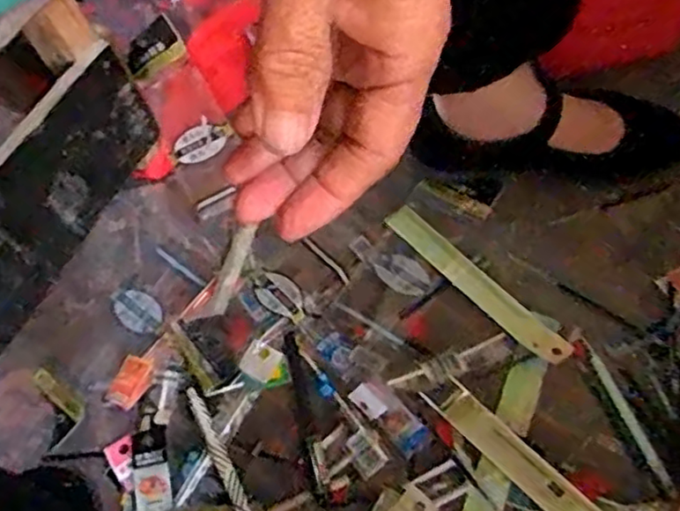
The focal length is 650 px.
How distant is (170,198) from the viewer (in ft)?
1.879

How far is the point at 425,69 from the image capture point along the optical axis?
0.590 ft

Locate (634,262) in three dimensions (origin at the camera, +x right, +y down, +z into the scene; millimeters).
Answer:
(239, 6, 524)

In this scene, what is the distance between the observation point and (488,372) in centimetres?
48.5

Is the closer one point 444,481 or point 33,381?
point 444,481

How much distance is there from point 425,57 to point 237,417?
35.6 cm

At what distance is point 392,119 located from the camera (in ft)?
0.618

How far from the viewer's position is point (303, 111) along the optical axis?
0.180 meters

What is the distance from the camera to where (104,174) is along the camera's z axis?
501mm

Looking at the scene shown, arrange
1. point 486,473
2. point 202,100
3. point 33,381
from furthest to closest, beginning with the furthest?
point 202,100 → point 33,381 → point 486,473

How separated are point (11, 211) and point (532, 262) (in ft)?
1.287

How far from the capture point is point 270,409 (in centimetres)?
48.1

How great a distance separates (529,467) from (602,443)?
0.061 metres

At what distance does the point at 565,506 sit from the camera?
43.2cm

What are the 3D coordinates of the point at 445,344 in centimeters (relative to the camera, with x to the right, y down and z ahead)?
(8.0, 6.8, 49.3)

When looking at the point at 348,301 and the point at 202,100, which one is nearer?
the point at 348,301

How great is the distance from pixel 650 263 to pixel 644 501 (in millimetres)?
187

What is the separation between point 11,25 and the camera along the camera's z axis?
37.8 centimetres

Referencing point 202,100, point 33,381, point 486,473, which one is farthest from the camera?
point 202,100

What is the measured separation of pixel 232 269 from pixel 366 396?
0.150 meters

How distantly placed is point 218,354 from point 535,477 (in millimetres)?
244

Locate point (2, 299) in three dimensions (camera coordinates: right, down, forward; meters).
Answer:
(-0.242, 0.031, 0.462)

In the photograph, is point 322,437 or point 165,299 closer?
point 322,437
